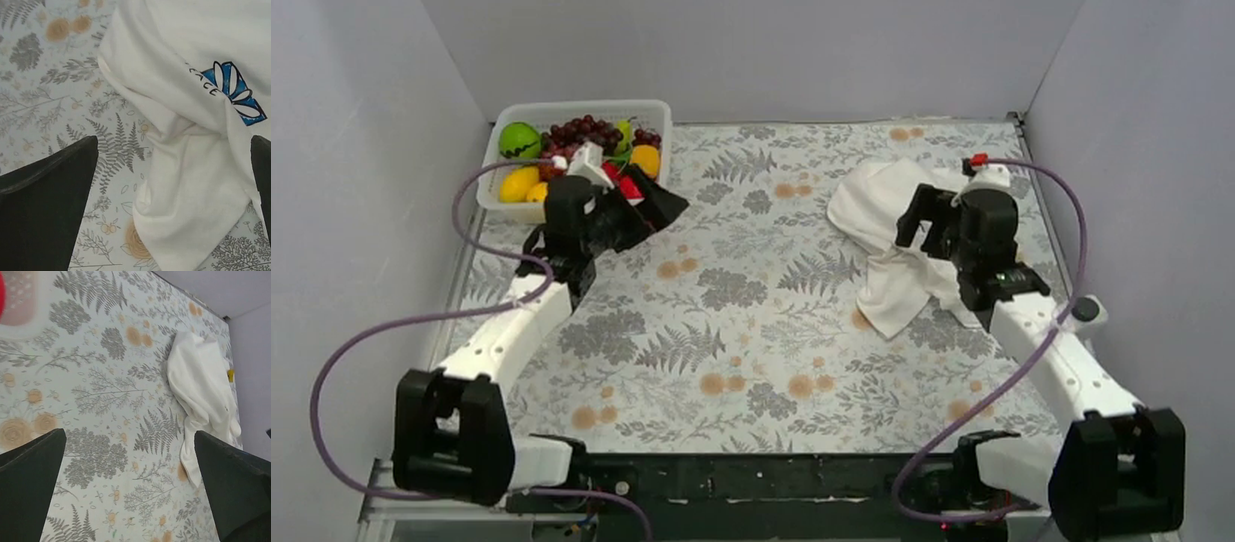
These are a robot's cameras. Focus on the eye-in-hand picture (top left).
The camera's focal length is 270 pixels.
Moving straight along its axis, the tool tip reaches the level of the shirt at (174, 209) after 2.4 cm.
